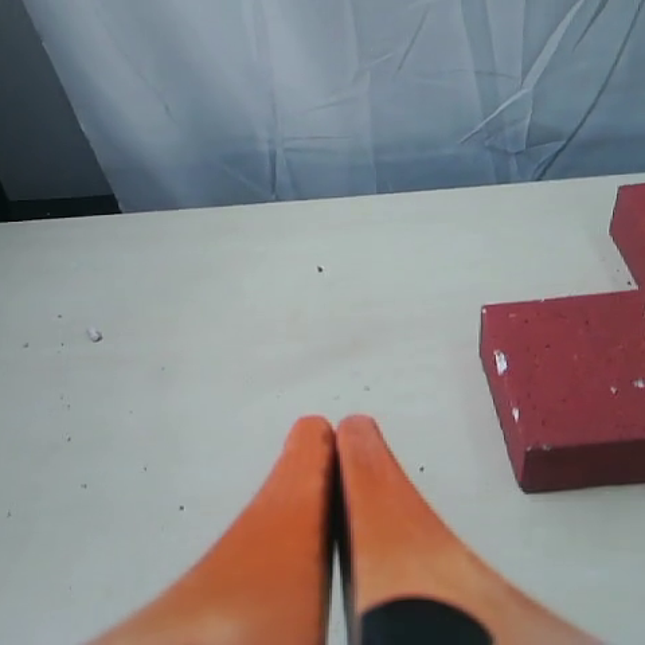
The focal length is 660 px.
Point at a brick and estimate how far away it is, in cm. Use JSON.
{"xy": [620, 389], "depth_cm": 39.8}
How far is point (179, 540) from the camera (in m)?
0.411
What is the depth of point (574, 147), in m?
0.692
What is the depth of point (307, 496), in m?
0.088
